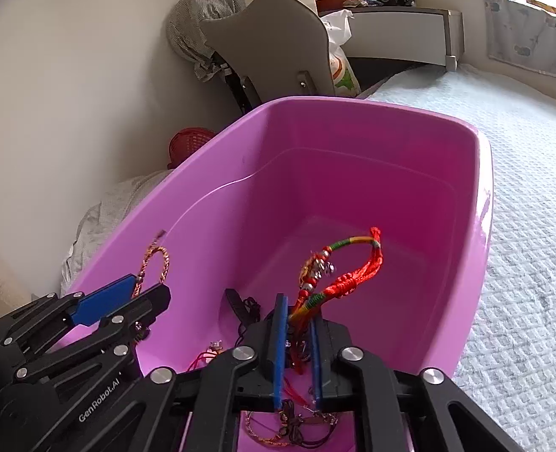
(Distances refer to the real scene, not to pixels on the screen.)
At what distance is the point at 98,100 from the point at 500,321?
1327 millimetres

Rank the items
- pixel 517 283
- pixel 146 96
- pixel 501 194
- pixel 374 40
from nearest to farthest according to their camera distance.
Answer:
pixel 517 283 < pixel 501 194 < pixel 374 40 < pixel 146 96

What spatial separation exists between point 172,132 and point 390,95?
3.037 feet

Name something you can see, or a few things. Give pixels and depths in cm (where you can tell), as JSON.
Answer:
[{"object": "quilted bed", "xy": [549, 251]}, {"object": "orange braided bracelet", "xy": [152, 260]}, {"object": "pink plastic bin", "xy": [481, 191], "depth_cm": 12.1}]

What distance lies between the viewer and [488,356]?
0.617ft

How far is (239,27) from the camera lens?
0.586 m

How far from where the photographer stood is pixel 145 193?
808mm

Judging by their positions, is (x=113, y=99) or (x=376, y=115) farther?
(x=113, y=99)

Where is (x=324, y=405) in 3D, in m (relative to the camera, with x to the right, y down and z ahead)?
(0.012, 0.050, 0.059)

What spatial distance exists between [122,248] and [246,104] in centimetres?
102.5

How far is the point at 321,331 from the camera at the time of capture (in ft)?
0.290

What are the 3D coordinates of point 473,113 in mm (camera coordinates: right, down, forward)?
(500, -308, 489)

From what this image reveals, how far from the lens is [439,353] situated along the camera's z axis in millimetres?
78

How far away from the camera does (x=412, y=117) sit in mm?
203

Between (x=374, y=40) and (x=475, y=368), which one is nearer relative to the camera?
(x=475, y=368)

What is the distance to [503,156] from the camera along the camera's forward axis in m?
0.367

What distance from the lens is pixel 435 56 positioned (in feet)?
1.911

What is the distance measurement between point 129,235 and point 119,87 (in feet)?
3.347
